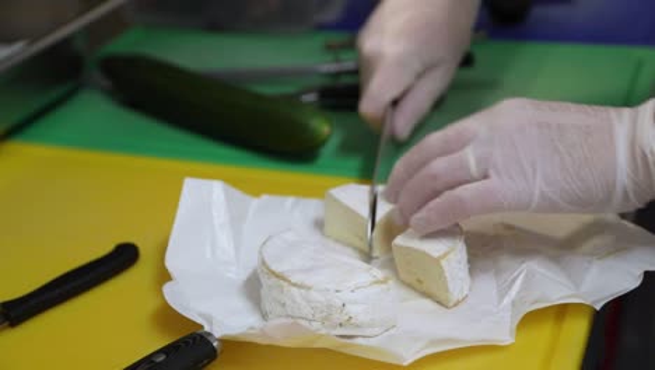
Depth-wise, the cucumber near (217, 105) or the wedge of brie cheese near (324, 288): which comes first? the wedge of brie cheese
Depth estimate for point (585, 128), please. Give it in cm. around 98.8 centimetres
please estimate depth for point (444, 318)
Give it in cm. around 96.2 centimetres
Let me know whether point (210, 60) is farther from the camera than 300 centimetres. no
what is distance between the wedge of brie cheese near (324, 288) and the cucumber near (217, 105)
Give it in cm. around 36.5 centimetres
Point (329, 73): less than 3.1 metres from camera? yes
